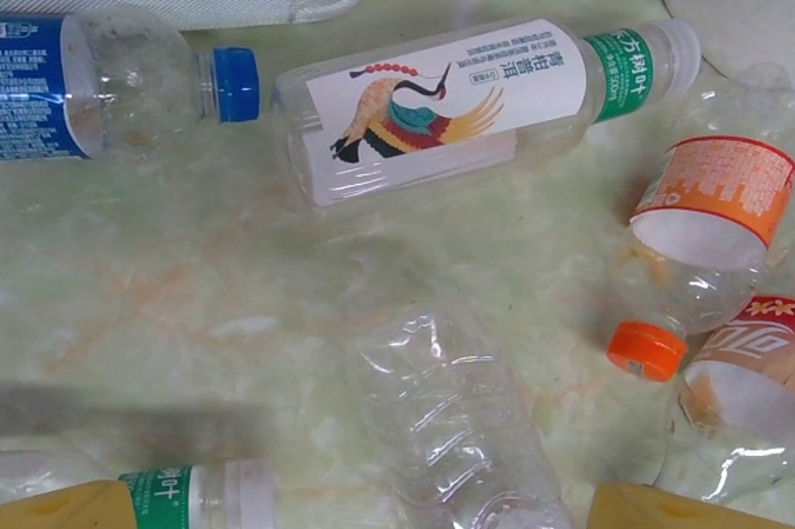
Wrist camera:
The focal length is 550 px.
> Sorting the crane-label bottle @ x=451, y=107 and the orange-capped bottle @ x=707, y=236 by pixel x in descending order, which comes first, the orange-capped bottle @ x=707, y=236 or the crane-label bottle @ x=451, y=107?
the orange-capped bottle
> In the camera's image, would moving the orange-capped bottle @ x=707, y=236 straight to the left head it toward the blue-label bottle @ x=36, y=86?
yes
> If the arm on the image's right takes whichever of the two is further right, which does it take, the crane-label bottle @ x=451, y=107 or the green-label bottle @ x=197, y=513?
the crane-label bottle
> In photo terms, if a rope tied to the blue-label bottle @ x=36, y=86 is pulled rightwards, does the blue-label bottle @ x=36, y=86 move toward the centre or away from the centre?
toward the centre
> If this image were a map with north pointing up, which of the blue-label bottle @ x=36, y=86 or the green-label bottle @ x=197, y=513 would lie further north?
the blue-label bottle
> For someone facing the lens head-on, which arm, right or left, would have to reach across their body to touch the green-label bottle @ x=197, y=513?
left
